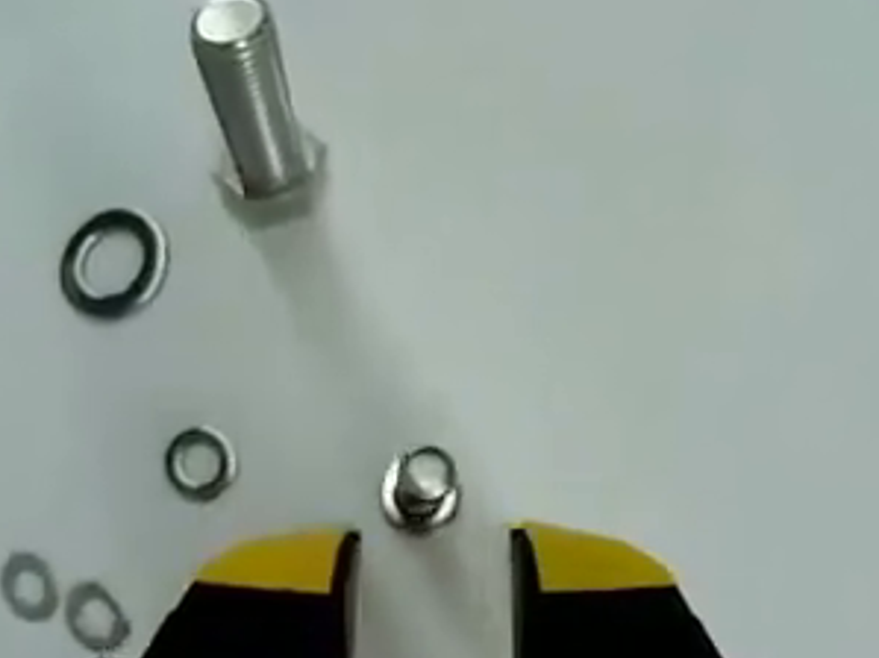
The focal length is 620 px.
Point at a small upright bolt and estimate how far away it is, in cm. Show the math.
Pixel: (421, 489)
Edge pixels: (383, 490), (460, 490)
Span in pixels = 460 - 383 = 77 px
Physical span: about 1.9 cm
Depth = focal length * physical span / span in pixels = 620 * 1.9 / 77 = 15.3 cm
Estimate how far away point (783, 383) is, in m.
0.16
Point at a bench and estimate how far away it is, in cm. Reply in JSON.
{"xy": [768, 130], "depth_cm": 19.6}
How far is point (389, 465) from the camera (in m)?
0.15
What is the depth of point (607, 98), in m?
0.20
